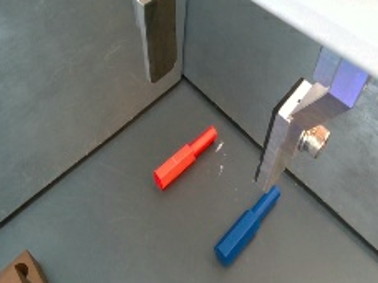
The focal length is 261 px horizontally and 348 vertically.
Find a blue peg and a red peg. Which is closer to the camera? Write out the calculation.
Blue peg: pixel (246, 225), depth ≈ 29.4 cm
Red peg: pixel (188, 159), depth ≈ 34.3 cm
Depths: 29.4 < 34.3
Closer: blue peg
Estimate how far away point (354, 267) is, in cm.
29.2
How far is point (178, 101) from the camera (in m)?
0.42
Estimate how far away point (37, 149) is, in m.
0.33
